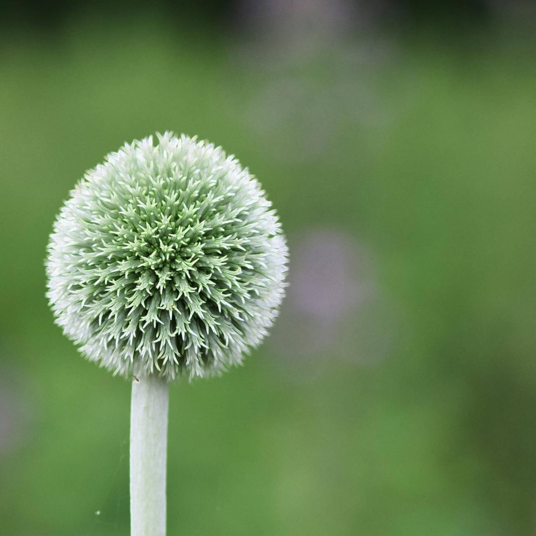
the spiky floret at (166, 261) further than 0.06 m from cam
Yes.
